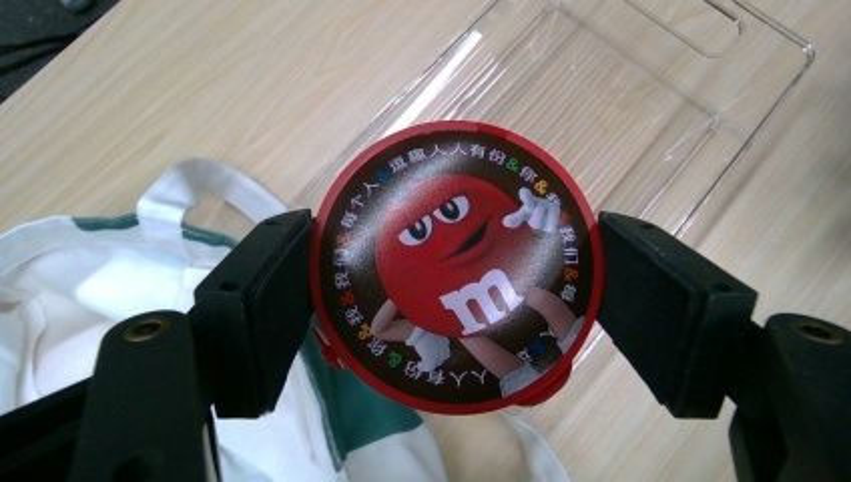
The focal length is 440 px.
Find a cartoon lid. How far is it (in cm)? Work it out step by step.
Pixel: (456, 256)
Edges: (456, 121), (456, 412)
Span in pixels = 412 - 121 = 291 px
Actual span: about 5.6 cm
Distance from the camera = focal length * actual span / span in pixels = 440 * 5.6 / 291 = 8.5 cm
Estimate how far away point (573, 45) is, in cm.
32.7
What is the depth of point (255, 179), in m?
0.312
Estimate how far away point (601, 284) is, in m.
0.087
